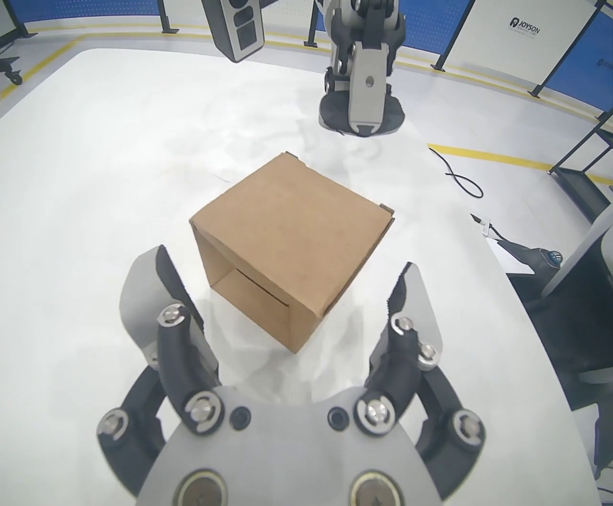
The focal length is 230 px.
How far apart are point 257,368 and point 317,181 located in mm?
126

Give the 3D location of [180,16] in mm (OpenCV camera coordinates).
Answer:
(-1098, -2356, 2044)

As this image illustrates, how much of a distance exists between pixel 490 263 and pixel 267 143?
295 millimetres

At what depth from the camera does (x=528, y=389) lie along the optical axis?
0.560ft

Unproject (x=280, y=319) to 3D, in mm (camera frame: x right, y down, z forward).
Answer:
(-7, 36, 135)

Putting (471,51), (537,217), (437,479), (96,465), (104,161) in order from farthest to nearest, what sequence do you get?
(471,51) → (537,217) → (104,161) → (96,465) → (437,479)

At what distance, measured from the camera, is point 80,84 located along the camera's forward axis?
0.302 metres

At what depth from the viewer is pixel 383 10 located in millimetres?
125

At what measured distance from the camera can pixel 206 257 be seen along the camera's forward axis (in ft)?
0.432

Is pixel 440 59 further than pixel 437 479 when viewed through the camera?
Yes

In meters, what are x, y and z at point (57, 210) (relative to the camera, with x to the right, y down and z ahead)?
(-0.209, -0.042, 0.190)

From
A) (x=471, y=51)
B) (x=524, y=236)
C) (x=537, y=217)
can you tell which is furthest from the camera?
(x=471, y=51)

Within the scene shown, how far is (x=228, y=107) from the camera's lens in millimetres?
321

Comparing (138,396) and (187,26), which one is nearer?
(138,396)

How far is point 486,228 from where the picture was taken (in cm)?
105.7

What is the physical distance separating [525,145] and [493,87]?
4.293ft

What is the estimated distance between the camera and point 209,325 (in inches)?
6.38

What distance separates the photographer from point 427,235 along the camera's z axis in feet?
0.817

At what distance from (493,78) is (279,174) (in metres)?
4.058

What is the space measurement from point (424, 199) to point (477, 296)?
0.132 metres

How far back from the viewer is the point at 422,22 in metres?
2.134

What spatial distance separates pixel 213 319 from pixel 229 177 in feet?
0.508
